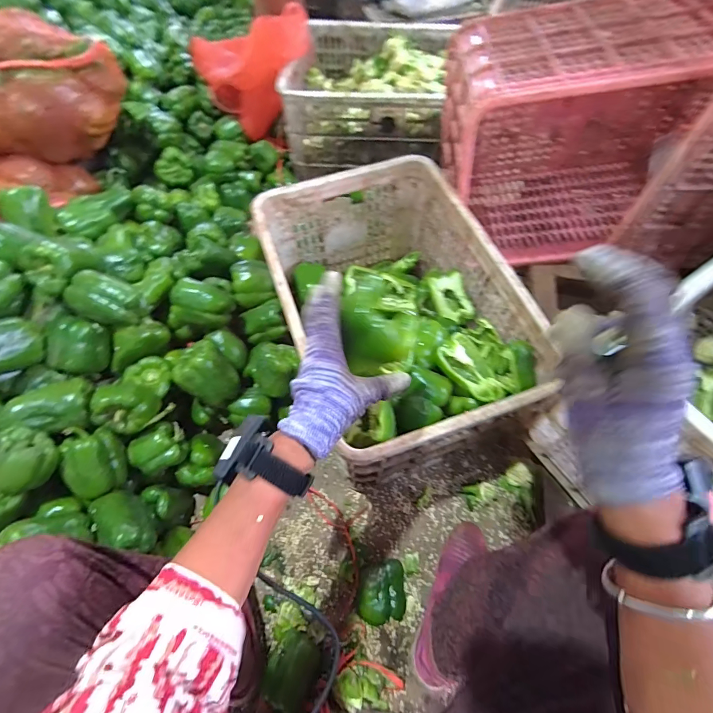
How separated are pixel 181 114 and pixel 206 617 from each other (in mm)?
1278

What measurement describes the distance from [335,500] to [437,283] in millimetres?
467

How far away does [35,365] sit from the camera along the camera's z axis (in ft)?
2.06

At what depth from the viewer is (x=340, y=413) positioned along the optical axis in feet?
1.09

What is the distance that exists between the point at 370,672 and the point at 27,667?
0.50m

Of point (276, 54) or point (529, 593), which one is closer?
point (529, 593)

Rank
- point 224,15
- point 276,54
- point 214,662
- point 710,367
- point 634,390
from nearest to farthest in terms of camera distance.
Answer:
point 634,390
point 214,662
point 710,367
point 276,54
point 224,15

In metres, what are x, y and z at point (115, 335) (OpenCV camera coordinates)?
(-0.423, -0.038, 0.662)

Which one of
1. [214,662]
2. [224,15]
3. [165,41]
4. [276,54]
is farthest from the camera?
[224,15]

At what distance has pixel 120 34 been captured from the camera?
1.11m

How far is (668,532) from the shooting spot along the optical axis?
217 mm

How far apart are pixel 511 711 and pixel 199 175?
1.25m

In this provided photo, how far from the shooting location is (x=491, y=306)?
67.1cm

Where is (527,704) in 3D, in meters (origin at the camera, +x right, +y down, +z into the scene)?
(0.136, 0.277, 0.301)

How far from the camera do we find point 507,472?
0.73m

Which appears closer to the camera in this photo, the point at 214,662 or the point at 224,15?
the point at 214,662

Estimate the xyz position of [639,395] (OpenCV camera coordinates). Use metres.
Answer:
(0.161, 0.022, 0.215)

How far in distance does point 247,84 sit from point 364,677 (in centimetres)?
132.3

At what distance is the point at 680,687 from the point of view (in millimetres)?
217

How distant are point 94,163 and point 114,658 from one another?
4.359 ft

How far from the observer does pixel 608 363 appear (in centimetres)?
23.1

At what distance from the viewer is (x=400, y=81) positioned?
100.1 cm

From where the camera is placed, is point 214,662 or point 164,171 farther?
point 164,171
